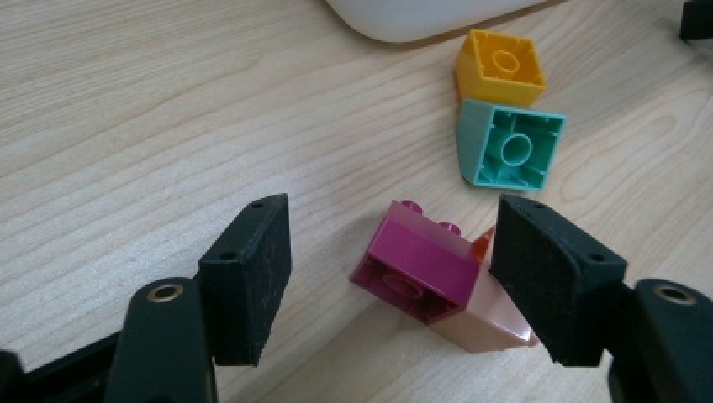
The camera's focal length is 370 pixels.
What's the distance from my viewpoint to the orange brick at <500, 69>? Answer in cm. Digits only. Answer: 16.2
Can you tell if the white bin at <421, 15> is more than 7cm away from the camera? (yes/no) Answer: Yes
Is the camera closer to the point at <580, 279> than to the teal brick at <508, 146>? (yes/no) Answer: Yes
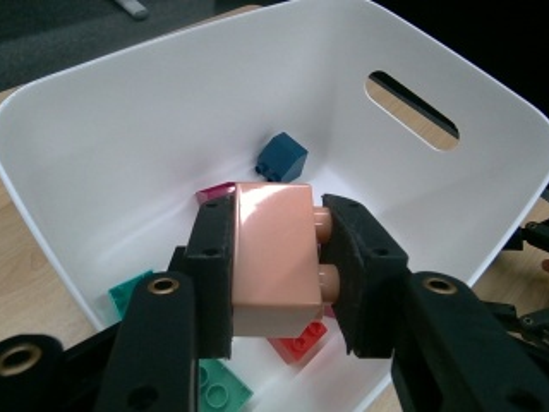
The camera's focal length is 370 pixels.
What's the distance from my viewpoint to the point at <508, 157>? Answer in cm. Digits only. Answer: 24.7
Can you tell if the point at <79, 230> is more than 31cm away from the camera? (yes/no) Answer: No
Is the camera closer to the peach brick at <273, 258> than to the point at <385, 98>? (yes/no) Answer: Yes
